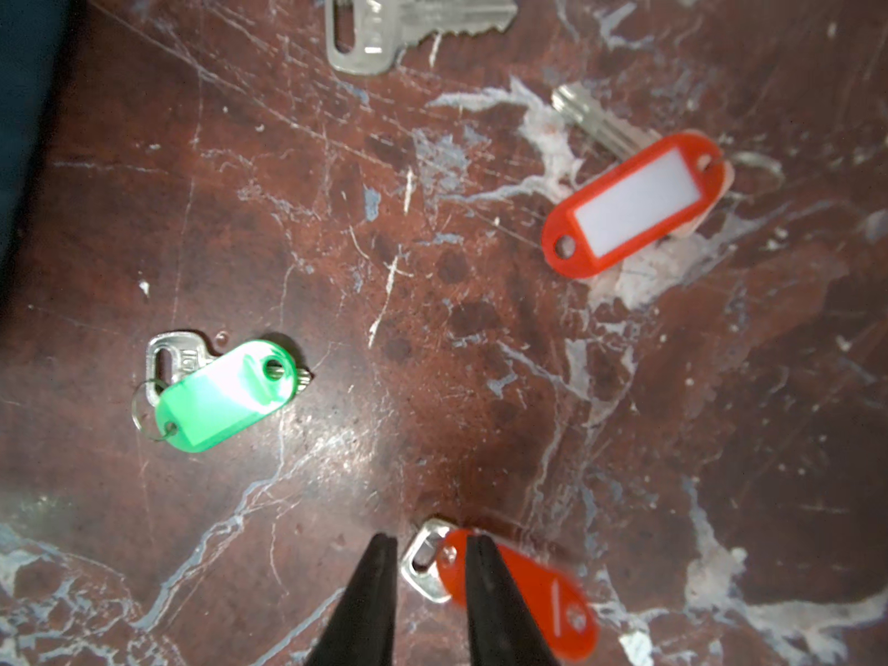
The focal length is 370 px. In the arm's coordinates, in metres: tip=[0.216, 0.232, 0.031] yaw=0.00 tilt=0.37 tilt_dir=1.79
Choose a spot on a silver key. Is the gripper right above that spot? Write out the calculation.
Silver key: at (614, 132)
Where the gripper would land: (438, 495)
Gap right in the image ≈ 0.049 m
Gap up in the image ≈ 0.103 m
Image right, in the arm's axes = (cos(yaw), sin(yaw)) = (cos(0.00), sin(0.00)) = (1.000, 0.000)
Image up, in the arm's axes = (-sin(yaw), cos(yaw)) = (0.000, 1.000)
Move = gap right × image right + gap up × image up = 0.049 × (1.000, 0.000) + 0.103 × (0.000, 1.000) = (0.049, 0.103) m
Target = tip + move = (0.216, 0.232) + (0.049, 0.103) = (0.265, 0.335) m
Distance to move = √(0.049² + 0.103²) = 0.114 m
Lined up (within 0.02 m)? 0.114 ≥ 0.02, so no
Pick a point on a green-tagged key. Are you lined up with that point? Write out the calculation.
Green-tagged key: at (225, 396)
Where the gripper would land: (438, 495)
Gap right in the image ≈ -0.066 m
Gap up in the image ≈ 0.030 m
Image right, in the arm's axes = (cos(yaw), sin(yaw)) = (cos(0.00), sin(0.00)) = (1.000, 0.000)
Image up, in the arm's axes = (-sin(yaw), cos(yaw)) = (0.000, 1.000)
Move = gap right × image right + gap up × image up = -0.066 × (1.000, 0.000) + 0.030 × (0.000, 1.000) = (-0.066, 0.030) m
Target = tip + move = (0.216, 0.232) + (-0.066, 0.030) = (0.150, 0.262) m
Distance to move = √((-0.066)² + 0.030²) = 0.072 m
Lined up (within 0.02 m)? 0.072 ≥ 0.02, so no
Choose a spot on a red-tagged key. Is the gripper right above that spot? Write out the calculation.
Red-tagged key: at (661, 190)
Where the gripper would land: (438, 495)
Gap right in the image ≈ 0.062 m
Gap up in the image ≈ 0.088 m
Image right, in the arm's axes = (cos(yaw), sin(yaw)) = (cos(0.00), sin(0.00)) = (1.000, 0.000)
Image up, in the arm's axes = (-sin(yaw), cos(yaw)) = (0.000, 1.000)
Move = gap right × image right + gap up × image up = 0.062 × (1.000, 0.000) + 0.088 × (0.000, 1.000) = (0.062, 0.088) m
Target = tip + move = (0.216, 0.232) + (0.062, 0.088) = (0.278, 0.320) m
Distance to move = √(0.062² + 0.088²) = 0.108 m
Lined up (within 0.02 m)? 0.108 ≥ 0.02, so no
